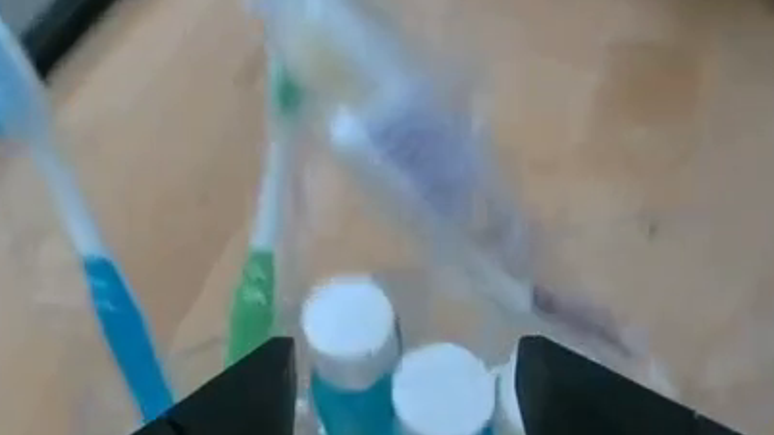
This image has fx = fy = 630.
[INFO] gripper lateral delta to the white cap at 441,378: right 1.2 centimeters
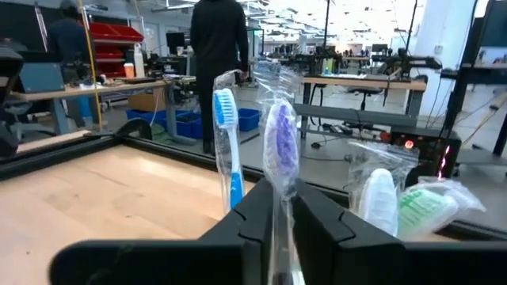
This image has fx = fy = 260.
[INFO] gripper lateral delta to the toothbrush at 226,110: left 3.1 centimeters
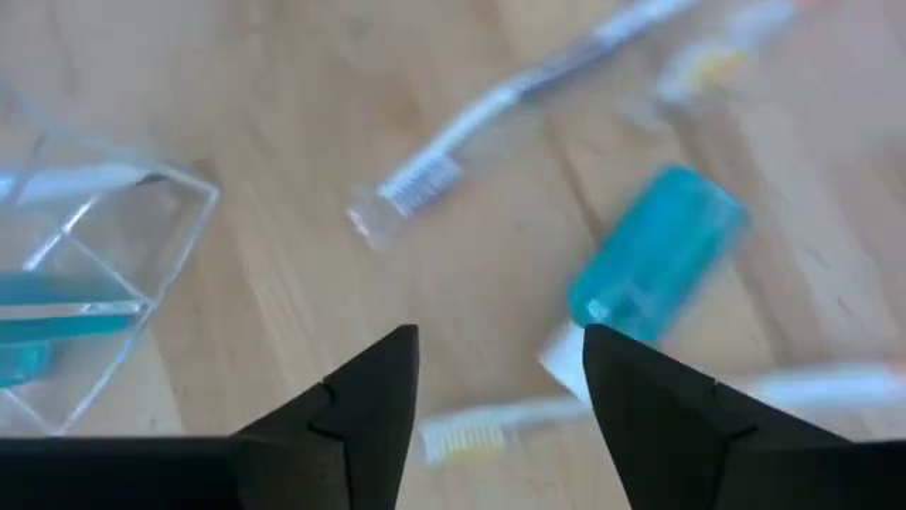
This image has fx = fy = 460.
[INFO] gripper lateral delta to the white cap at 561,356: right 3.0 centimeters
